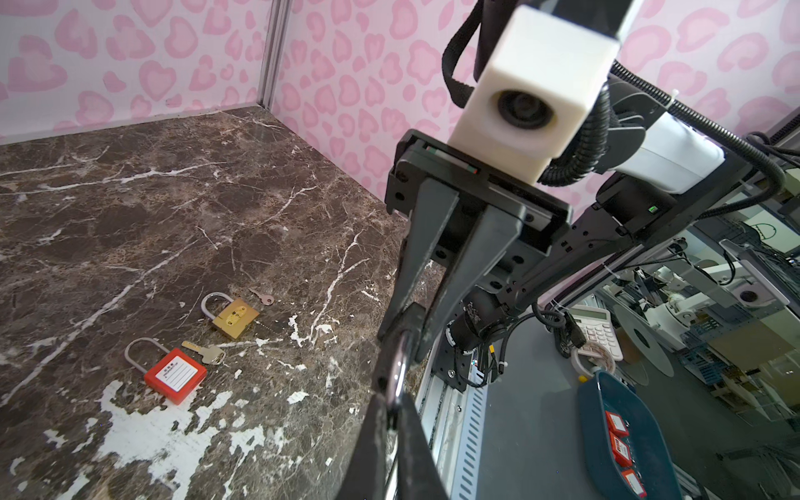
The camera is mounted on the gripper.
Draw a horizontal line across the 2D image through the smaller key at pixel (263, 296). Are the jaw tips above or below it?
below
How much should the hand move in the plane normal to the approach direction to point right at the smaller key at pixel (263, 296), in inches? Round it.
8 inches to the left, 7 inches down
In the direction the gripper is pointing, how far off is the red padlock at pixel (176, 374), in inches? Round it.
7 inches
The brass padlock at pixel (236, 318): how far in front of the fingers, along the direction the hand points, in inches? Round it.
10 inches
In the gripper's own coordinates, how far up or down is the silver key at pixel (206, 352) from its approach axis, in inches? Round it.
7 inches down
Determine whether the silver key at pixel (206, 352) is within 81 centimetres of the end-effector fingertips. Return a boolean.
true
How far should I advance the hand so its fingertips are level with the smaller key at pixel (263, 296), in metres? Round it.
0.31 metres
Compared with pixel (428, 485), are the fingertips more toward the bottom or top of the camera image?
top
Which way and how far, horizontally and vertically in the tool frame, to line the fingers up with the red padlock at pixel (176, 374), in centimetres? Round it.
24 centimetres to the left, 17 centimetres down
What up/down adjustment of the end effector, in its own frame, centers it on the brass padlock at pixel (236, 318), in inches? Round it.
7 inches down
